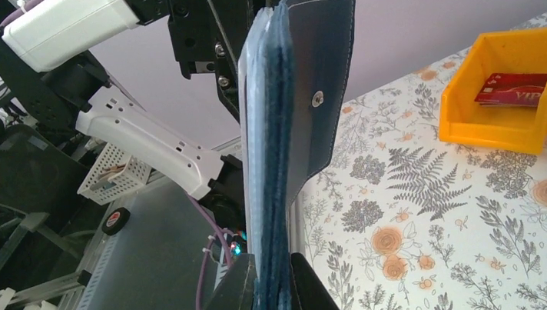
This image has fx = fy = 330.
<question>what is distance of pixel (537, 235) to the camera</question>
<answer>approximately 35.9 cm</answer>
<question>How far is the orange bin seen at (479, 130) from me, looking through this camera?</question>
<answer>approximately 43.7 cm</answer>
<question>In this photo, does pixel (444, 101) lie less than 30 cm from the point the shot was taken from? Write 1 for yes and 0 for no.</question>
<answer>0</answer>
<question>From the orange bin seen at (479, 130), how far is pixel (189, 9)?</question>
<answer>approximately 41.4 cm</answer>
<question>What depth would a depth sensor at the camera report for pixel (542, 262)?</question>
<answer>approximately 34.0 cm</answer>
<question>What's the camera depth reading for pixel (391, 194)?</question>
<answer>approximately 49.2 cm</answer>
